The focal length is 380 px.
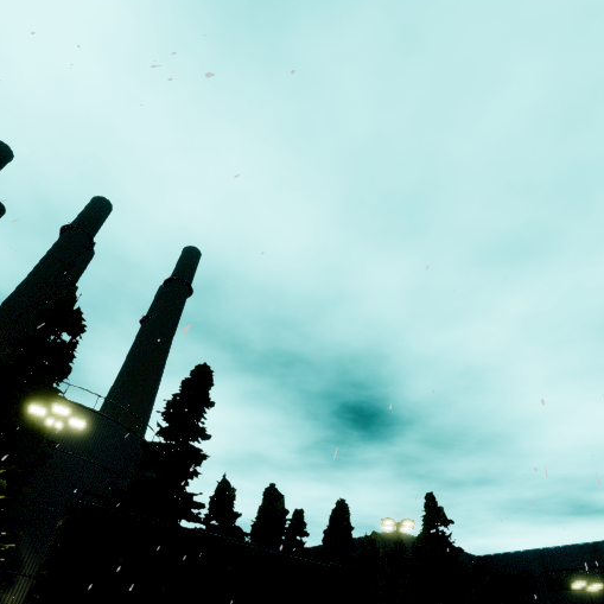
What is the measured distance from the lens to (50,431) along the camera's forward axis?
16.7m

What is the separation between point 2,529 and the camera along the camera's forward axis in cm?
1896

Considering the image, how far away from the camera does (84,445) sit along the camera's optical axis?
23611 mm

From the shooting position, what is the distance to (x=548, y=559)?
4721cm

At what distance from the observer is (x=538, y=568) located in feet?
156

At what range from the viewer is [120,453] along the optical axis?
83.9 ft

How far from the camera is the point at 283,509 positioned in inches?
1624

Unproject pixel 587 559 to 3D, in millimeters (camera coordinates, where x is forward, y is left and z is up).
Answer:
(44425, -32150, -29387)

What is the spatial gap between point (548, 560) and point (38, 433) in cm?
5728

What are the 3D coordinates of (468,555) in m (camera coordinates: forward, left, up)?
(52.64, -22.40, -34.94)

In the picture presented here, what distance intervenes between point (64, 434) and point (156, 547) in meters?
16.8

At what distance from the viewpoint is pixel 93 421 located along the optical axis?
2464cm

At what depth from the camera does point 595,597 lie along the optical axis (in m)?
42.5

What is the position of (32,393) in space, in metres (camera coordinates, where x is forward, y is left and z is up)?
(19.74, 14.75, -5.03)
